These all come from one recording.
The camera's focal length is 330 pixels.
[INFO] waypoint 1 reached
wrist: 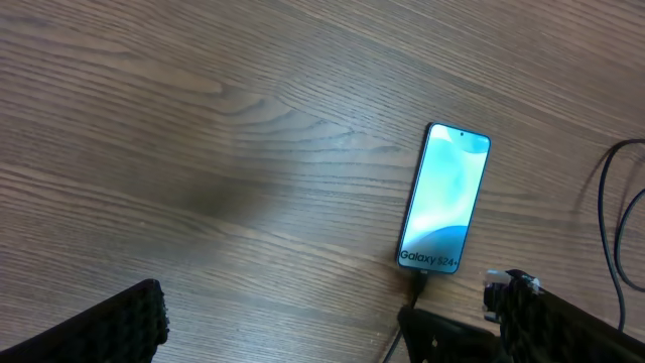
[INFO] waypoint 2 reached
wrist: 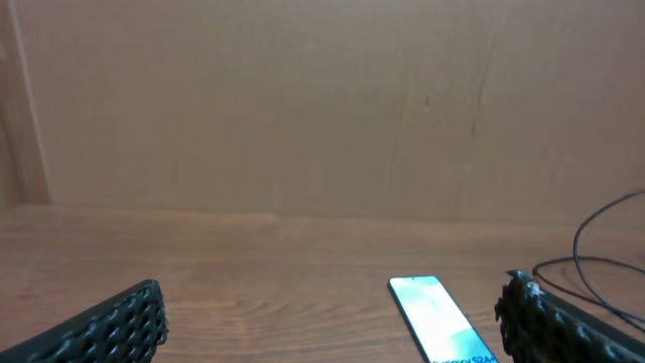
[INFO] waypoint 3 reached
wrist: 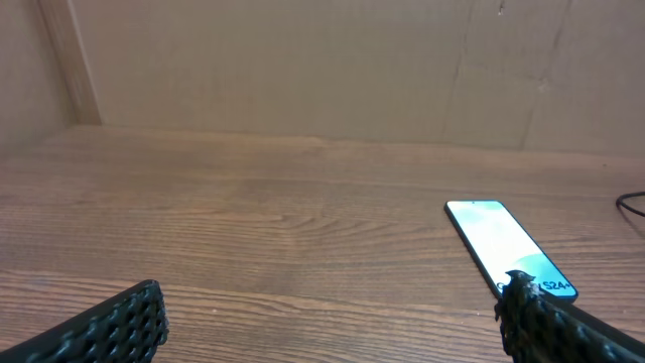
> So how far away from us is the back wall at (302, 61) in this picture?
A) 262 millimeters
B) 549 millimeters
B
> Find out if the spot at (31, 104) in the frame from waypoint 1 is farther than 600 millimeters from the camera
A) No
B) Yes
A
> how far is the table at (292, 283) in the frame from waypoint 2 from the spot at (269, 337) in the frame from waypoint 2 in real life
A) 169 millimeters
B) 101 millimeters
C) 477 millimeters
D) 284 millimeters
B
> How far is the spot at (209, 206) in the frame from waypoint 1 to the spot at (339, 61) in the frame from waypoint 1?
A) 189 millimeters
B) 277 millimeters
A
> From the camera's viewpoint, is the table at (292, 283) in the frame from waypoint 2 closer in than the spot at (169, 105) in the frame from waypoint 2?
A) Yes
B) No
A
